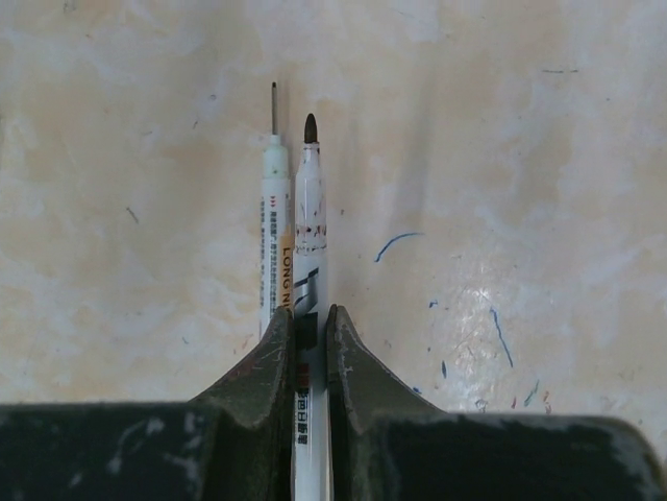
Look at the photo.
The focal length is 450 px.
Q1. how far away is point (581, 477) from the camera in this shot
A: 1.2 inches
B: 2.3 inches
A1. A: 1.2 inches

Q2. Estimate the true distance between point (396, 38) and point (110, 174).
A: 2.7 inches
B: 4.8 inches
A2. B: 4.8 inches

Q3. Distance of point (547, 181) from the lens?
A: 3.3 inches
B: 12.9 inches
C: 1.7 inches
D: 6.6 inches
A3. D: 6.6 inches

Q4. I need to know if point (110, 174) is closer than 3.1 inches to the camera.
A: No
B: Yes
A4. A: No

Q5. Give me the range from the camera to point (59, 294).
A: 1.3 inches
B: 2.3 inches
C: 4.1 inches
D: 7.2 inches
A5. D: 7.2 inches

